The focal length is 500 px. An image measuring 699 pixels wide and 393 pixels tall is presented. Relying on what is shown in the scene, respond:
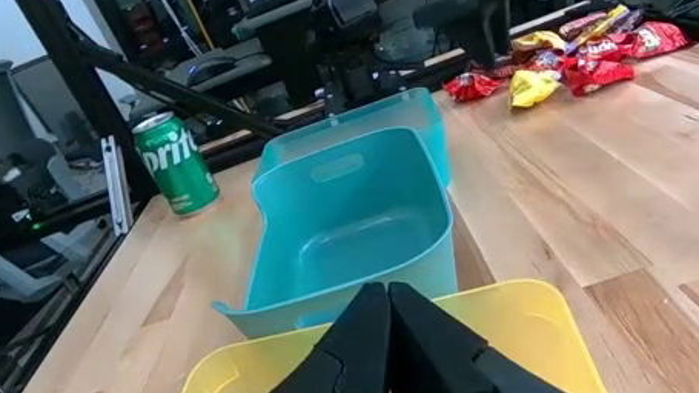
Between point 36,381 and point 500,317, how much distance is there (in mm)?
407

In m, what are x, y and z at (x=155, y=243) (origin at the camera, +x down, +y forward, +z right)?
(0.057, 0.597, -0.234)

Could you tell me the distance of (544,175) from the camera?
0.428 meters

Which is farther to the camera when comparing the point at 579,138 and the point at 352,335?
the point at 579,138

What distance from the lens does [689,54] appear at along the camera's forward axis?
1.744ft

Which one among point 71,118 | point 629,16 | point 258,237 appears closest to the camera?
point 258,237

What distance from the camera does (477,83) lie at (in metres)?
0.633

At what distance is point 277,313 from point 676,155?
33.3 cm

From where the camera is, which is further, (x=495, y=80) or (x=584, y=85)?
(x=495, y=80)

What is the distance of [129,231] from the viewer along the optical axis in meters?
0.679

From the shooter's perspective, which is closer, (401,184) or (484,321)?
(484,321)

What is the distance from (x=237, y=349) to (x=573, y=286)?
0.673 ft

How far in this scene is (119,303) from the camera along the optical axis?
496 mm

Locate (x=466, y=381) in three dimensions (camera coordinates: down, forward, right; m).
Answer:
(0.024, 0.063, 0.015)

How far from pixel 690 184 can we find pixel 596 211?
0.064 m

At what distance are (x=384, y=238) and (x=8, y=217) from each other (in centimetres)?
68.6

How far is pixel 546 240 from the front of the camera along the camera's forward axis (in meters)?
0.355

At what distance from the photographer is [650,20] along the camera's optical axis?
2.046 ft

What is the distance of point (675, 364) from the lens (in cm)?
24.0

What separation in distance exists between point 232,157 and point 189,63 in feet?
3.177

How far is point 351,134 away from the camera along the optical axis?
562 mm

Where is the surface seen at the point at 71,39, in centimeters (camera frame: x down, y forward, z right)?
(-20.9, 66.3, -37.0)

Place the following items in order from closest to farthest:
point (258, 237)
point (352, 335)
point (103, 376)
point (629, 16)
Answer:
point (352, 335) < point (103, 376) < point (258, 237) < point (629, 16)
